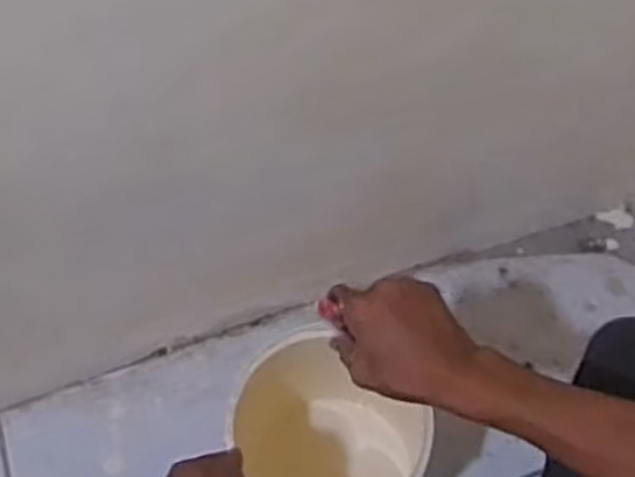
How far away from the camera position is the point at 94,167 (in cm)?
70.9

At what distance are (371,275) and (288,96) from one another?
303 millimetres

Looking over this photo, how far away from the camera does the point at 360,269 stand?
960mm

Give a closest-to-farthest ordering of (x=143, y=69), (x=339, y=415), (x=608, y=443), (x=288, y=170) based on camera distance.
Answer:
(x=608, y=443) → (x=143, y=69) → (x=288, y=170) → (x=339, y=415)

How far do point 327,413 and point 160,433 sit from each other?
0.600ft

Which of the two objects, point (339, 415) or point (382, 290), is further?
point (339, 415)

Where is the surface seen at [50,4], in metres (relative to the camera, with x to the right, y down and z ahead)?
(-0.174, -0.152, 0.560)

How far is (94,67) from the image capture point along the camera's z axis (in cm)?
61.4

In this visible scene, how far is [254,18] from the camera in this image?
628mm

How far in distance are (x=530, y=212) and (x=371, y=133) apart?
28.0cm

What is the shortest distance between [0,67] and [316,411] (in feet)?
1.62

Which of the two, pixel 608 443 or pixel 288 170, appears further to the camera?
pixel 288 170

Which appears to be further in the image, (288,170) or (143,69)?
(288,170)

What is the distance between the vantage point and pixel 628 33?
0.78 meters

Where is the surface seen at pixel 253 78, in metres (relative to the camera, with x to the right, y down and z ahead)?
(-0.050, -0.125, 0.681)

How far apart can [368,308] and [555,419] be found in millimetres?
144

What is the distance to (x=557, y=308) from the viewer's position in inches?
39.35

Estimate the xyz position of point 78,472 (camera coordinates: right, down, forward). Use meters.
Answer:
(-0.249, 0.242, 0.918)

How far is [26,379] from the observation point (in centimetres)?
93.9

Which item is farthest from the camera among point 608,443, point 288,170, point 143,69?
point 288,170

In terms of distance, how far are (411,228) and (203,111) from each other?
0.33 metres

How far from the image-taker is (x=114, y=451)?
931mm

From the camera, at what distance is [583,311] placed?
0.99 m
